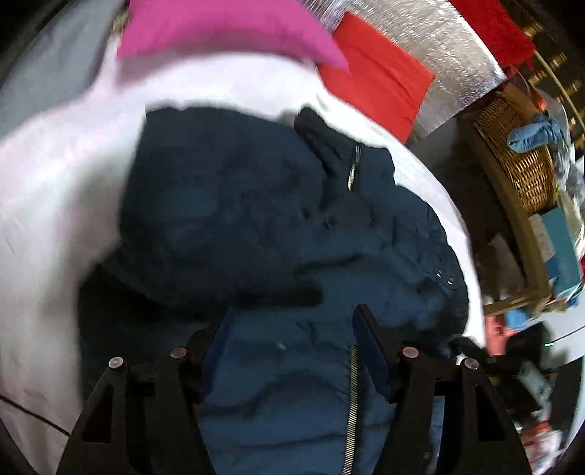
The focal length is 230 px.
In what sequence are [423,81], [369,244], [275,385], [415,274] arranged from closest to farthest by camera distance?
[275,385] → [369,244] → [415,274] → [423,81]

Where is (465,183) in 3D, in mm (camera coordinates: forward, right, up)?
(863, 881, 345)

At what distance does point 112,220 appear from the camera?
14.6 cm

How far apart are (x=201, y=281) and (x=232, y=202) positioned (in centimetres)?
6.8

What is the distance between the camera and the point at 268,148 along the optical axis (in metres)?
0.239

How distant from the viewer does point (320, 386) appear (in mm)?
178

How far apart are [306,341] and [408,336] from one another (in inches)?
4.91

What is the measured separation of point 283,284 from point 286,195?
83mm

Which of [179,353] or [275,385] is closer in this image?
[179,353]

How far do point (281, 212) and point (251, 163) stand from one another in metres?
0.076

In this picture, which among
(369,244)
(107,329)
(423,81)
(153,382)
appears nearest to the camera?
(153,382)

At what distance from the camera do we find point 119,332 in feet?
0.388

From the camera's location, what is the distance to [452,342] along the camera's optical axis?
15.7cm

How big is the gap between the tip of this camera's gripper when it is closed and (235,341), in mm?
64

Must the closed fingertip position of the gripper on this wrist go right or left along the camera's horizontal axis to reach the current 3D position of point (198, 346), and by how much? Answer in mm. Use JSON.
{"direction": "left", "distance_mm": 37}

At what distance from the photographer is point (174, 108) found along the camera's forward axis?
0.175m

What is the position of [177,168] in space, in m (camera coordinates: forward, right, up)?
(0.159, -0.095, 0.067)

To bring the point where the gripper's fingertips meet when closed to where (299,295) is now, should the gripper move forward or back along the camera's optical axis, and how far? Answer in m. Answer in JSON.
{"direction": "forward", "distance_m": 0.038}

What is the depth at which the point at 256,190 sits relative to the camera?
195 millimetres

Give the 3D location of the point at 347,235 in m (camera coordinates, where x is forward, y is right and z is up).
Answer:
(0.195, 0.048, 0.013)

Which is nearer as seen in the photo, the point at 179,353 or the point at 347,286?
the point at 179,353

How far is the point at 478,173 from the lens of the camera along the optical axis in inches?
31.65

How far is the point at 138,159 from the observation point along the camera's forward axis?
146mm

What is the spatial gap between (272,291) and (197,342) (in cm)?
8.8

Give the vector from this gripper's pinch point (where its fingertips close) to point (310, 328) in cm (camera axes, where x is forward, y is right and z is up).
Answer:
(6.1, 1.5, -3.4)

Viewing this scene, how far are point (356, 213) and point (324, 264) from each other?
7.1 centimetres

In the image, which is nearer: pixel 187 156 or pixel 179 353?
pixel 179 353
